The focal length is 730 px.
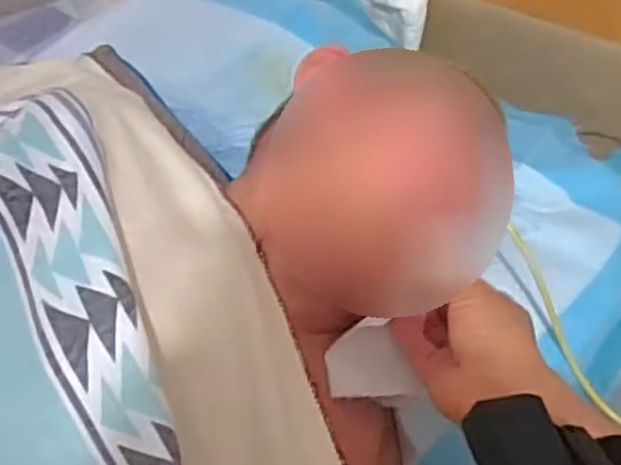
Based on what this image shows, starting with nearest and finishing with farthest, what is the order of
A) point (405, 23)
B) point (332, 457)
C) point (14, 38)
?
point (332, 457) → point (405, 23) → point (14, 38)

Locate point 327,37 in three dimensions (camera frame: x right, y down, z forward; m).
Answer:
(0.017, -0.196, 0.730)

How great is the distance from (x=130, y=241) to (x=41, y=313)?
0.071m

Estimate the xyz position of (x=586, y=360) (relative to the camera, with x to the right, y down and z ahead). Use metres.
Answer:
(0.207, 0.096, 0.541)

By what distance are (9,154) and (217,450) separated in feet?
0.668

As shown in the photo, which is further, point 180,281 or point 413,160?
point 413,160

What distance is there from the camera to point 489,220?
20.09 inches

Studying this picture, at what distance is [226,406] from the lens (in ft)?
1.334

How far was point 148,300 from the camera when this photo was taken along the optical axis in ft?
1.371

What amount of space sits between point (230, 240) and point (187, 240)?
2.8cm

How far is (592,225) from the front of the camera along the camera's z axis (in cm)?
60.7

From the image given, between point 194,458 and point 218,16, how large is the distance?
1.692 ft

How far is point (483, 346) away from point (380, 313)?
3.87 inches

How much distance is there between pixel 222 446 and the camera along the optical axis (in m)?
0.393

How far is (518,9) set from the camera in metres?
0.754

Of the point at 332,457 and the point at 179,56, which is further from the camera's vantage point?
the point at 179,56

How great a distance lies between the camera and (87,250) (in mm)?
397

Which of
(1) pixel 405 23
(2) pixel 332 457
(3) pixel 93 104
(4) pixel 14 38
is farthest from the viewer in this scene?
(4) pixel 14 38

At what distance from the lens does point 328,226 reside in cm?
49.0

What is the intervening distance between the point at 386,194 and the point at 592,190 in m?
0.241

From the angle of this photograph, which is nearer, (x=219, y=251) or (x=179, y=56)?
(x=219, y=251)

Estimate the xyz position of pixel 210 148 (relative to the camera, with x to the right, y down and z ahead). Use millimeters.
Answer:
(-91, -78, 679)

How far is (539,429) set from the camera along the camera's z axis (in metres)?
0.303
